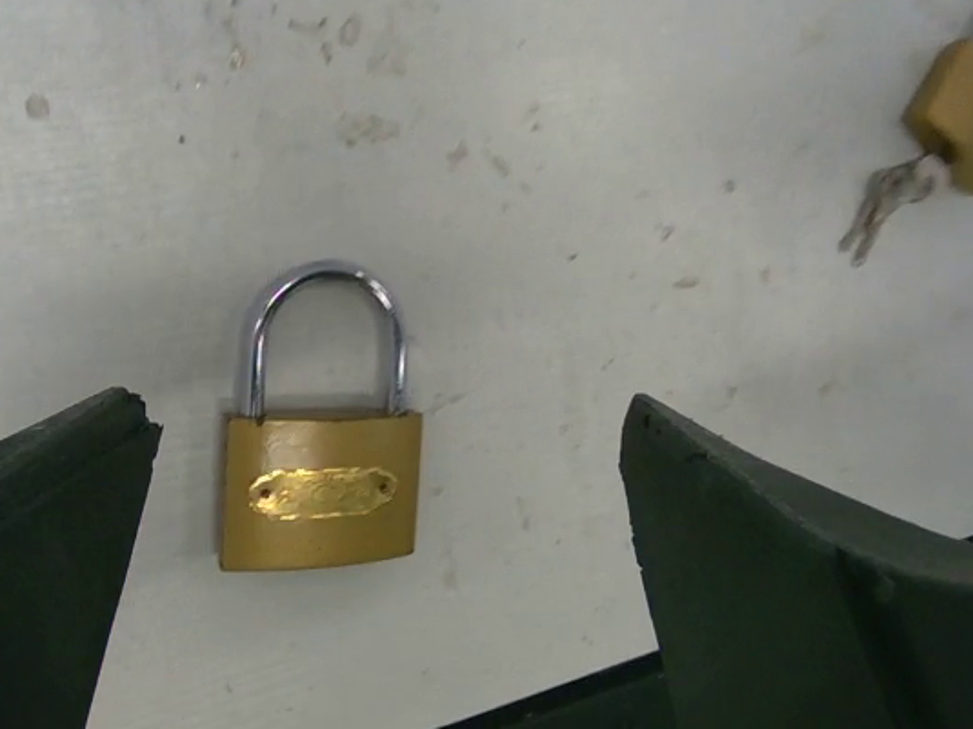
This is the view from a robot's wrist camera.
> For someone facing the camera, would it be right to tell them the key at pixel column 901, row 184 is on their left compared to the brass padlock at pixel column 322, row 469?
yes
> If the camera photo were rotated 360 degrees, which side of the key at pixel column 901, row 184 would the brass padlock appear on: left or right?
left
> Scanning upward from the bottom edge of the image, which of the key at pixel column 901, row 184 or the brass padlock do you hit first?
the brass padlock
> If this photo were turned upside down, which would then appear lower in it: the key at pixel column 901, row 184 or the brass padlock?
the key
